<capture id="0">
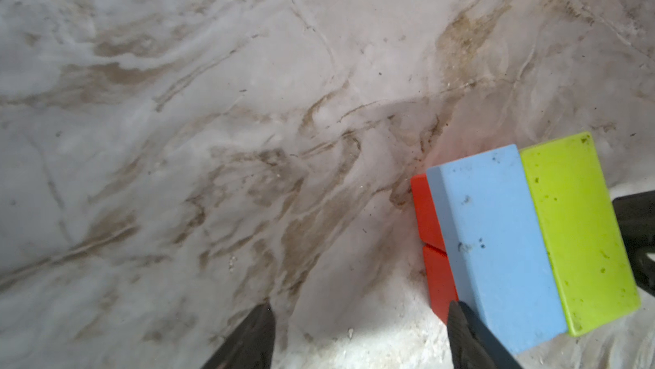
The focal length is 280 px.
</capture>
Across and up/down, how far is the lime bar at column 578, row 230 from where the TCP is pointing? 76 mm to the right, 26 mm up.
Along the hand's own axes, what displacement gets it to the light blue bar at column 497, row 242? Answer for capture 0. 45 mm to the right, 26 mm up, 9 mm forward.
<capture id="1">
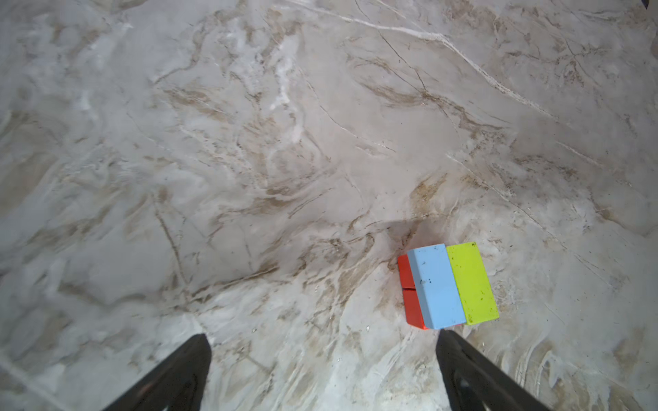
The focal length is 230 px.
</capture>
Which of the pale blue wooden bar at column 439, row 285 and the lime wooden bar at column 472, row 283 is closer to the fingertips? The pale blue wooden bar.
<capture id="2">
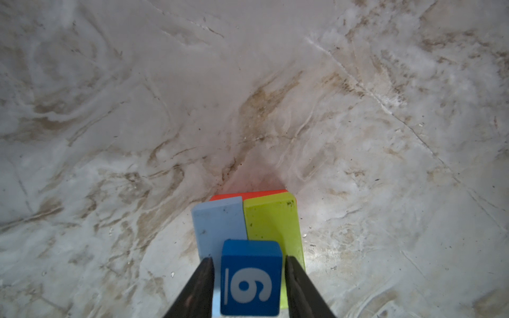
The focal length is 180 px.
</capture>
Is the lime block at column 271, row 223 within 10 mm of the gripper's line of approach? No.
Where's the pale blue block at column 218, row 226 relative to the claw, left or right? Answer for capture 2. Left.
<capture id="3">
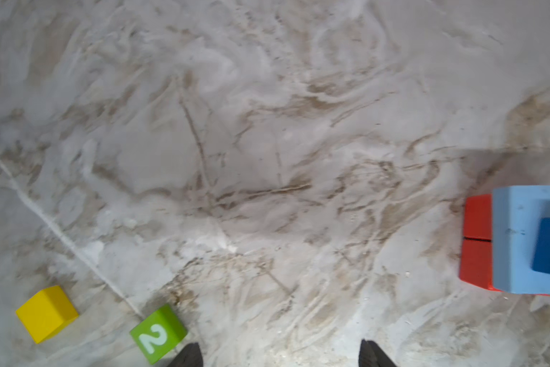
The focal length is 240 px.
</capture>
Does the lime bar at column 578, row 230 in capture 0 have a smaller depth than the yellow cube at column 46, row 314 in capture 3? Yes.
